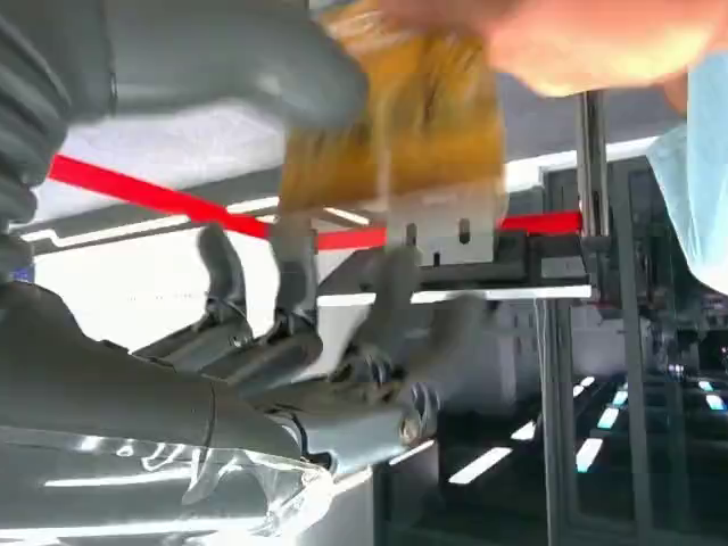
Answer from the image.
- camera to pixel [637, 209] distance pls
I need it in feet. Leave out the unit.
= 10.8
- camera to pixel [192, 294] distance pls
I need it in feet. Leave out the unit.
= 10.4
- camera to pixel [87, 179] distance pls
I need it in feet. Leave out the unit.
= 2.8
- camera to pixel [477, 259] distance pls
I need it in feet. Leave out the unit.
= 2.9
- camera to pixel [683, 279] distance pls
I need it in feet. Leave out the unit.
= 10.2
